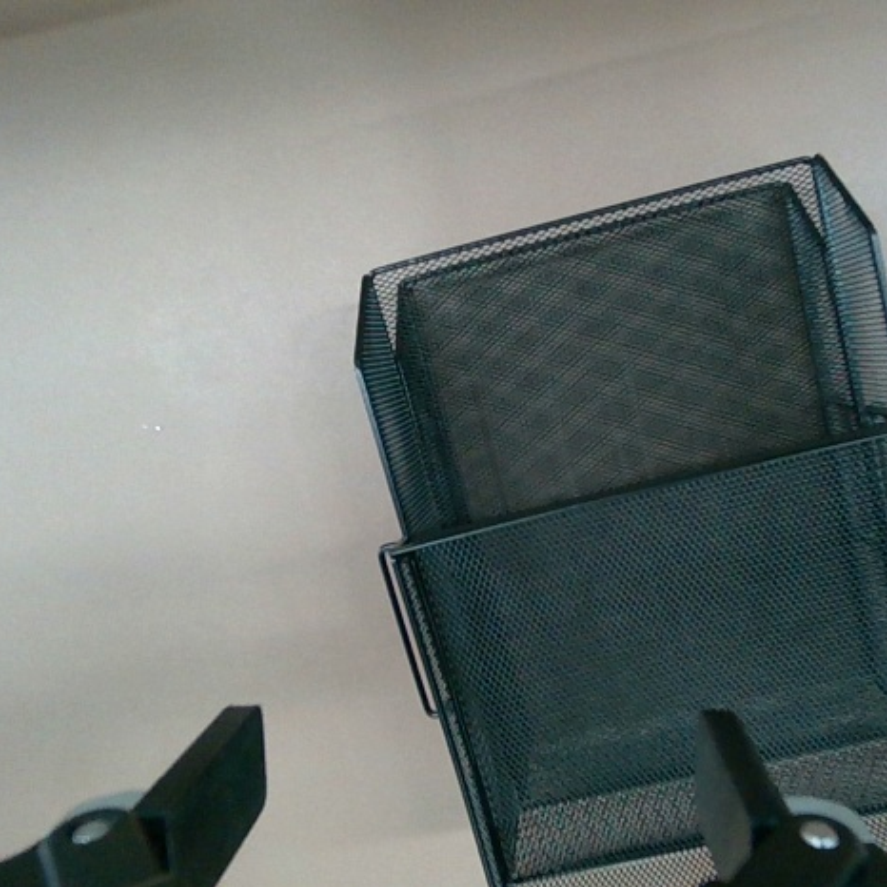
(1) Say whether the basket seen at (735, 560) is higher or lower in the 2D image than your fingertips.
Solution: higher
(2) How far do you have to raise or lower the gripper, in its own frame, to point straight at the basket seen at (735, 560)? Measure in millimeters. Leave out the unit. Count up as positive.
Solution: -40
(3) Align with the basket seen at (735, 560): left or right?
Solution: right
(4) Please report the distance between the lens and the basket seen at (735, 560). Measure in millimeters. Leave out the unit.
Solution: 470
